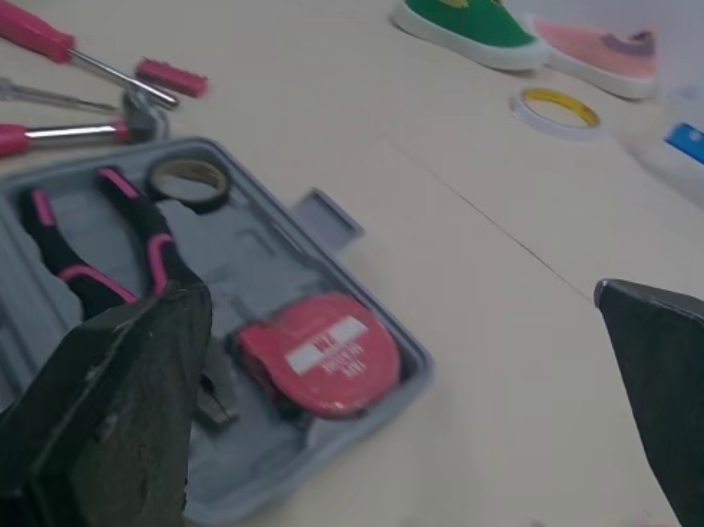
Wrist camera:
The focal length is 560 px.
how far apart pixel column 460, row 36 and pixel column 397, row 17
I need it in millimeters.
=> roughly 74 mm
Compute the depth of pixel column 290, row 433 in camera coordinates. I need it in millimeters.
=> roughly 220 mm
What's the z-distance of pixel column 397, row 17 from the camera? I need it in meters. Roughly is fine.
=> roughly 0.60 m
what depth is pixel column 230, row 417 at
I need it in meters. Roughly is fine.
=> roughly 0.21 m
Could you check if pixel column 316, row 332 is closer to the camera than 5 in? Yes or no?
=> no
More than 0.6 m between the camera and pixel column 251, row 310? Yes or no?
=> no
